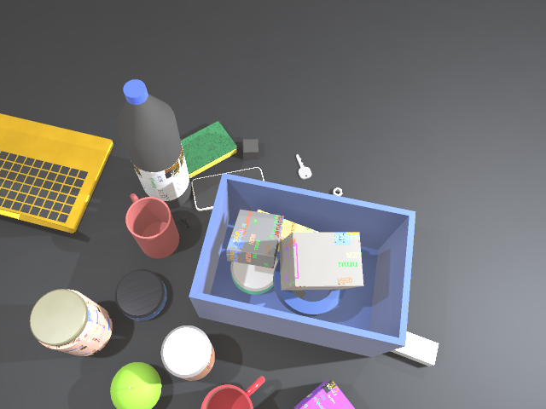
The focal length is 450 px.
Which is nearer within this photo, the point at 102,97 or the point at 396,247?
the point at 396,247

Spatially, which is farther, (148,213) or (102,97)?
(102,97)

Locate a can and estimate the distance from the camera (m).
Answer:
(141, 295), 0.748 m

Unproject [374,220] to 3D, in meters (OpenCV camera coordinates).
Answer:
(0.162, 0.025, 0.729)

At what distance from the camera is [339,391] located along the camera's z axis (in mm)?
670

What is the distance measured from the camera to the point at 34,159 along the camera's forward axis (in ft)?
2.823

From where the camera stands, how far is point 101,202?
84.7 centimetres

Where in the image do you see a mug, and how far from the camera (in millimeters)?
(231, 396), 724 millimeters

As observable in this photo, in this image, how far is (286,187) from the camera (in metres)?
0.696

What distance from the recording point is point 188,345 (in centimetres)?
65.0

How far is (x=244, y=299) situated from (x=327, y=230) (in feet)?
0.627

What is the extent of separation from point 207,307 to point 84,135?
470 mm

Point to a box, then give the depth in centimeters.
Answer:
[321,261], 61.7 centimeters

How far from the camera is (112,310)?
30.24 inches

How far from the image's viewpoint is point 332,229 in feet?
2.622

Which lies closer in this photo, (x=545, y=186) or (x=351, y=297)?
(x=351, y=297)

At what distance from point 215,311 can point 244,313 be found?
2.45 inches

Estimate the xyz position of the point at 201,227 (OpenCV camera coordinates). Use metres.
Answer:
(-0.135, 0.043, 0.841)

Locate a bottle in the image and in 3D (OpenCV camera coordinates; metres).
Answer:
(153, 145), at (-0.173, -0.086, 0.640)

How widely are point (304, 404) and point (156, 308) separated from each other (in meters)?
0.280

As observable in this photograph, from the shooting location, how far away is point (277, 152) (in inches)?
36.10
